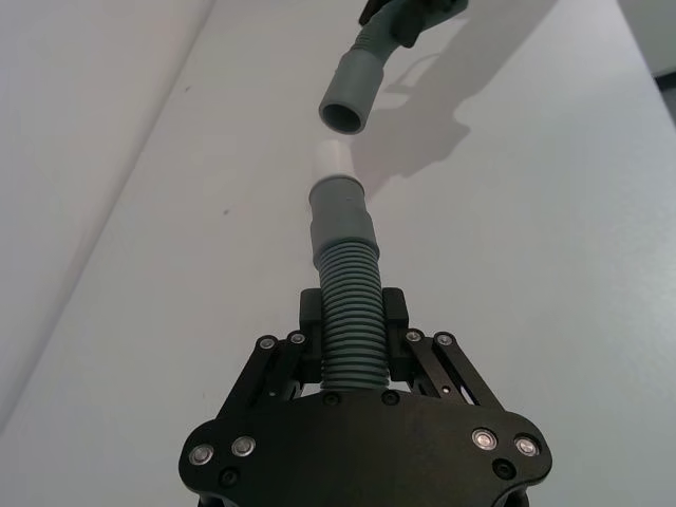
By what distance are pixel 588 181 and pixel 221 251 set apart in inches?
10.19

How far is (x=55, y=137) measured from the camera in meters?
0.40

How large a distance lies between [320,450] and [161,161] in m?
0.42

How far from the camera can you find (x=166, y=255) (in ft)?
1.09

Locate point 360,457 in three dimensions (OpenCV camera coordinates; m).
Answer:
(0.005, 0.044, 0.090)

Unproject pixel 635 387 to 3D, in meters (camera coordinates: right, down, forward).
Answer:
(0.131, 0.058, 0.180)

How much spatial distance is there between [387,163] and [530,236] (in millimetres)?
130

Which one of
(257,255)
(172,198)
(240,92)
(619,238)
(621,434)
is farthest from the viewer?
(240,92)

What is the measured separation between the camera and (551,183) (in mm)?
272

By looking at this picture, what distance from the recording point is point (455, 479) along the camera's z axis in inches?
3.35

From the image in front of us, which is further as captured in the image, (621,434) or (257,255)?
(257,255)

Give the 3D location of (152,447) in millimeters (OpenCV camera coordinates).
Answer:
(-103, 107, 230)

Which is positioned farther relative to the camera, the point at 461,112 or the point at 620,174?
the point at 461,112

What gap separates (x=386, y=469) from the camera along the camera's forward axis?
87 mm

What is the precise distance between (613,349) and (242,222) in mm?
258

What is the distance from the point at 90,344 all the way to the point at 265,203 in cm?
16.7

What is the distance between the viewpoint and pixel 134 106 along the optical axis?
1.710 feet

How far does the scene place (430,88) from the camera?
38.8 cm

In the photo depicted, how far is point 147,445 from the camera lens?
0.758 ft

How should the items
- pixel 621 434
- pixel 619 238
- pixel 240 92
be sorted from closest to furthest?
1. pixel 621 434
2. pixel 619 238
3. pixel 240 92

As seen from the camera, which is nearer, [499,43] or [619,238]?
[619,238]

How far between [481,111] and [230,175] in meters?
0.23

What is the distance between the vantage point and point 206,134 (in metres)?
0.46
